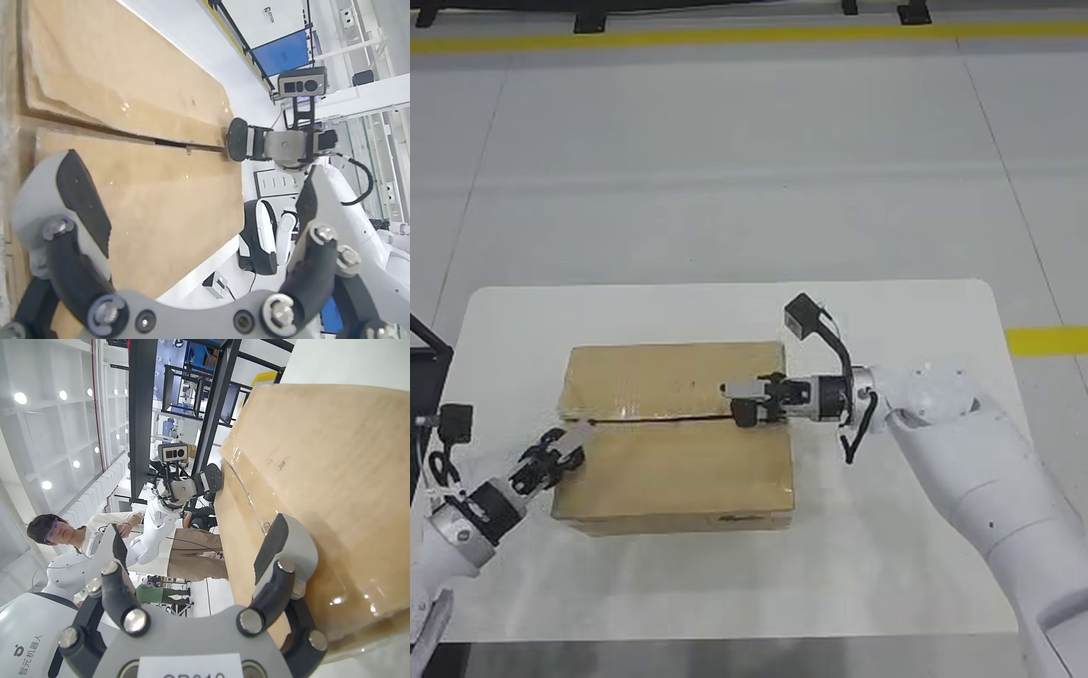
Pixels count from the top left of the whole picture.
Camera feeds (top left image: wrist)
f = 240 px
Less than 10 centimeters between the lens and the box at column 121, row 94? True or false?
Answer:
False
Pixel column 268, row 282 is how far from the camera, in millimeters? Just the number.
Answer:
3122
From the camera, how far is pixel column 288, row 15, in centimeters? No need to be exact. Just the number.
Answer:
303
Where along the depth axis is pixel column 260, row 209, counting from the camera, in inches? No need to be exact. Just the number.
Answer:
89
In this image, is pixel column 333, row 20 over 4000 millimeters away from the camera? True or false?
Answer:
True
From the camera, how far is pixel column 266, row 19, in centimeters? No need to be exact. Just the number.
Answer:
306
